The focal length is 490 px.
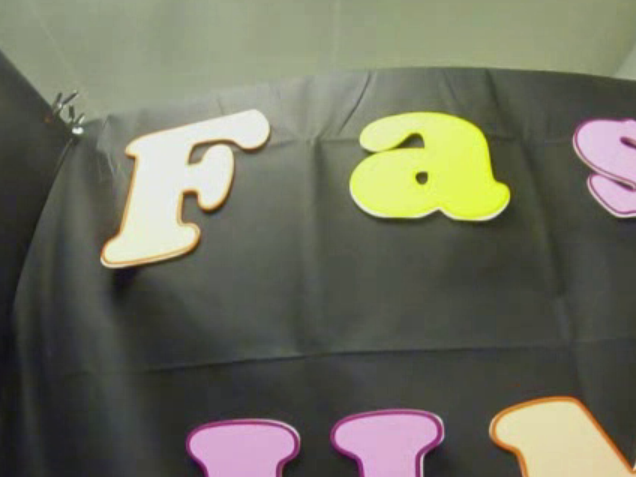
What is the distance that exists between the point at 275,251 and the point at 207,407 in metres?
0.25

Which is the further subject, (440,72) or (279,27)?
(279,27)

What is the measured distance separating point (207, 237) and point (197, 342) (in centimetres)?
17.6

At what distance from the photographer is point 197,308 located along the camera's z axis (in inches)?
23.98

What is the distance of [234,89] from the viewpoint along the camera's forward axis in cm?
88.8

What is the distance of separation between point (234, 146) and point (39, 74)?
164.2cm

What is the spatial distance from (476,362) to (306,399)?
20.6 cm

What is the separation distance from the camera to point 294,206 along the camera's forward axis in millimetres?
684

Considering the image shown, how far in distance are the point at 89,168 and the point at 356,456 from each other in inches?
28.00

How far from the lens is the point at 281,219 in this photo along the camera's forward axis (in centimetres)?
67.3

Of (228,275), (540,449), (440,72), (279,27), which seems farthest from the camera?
(279,27)

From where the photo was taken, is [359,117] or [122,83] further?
[122,83]

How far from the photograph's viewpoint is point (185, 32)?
68.96 inches

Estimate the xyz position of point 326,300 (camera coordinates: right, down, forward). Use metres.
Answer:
(0.010, 0.087, 0.590)

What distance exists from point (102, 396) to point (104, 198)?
37.8 cm

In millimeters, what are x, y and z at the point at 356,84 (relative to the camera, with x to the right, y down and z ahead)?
(66, -326, 843)

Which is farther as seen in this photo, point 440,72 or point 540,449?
point 440,72

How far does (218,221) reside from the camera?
68.7 centimetres

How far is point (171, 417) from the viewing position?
21.09 inches

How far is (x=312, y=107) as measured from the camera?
2.681 ft

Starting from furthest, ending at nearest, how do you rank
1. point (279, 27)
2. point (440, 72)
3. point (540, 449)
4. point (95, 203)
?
point (279, 27)
point (440, 72)
point (95, 203)
point (540, 449)

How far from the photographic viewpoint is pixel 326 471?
0.47 m

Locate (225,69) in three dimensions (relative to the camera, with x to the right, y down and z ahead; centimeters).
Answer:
(-38.8, -85.5, 195.7)
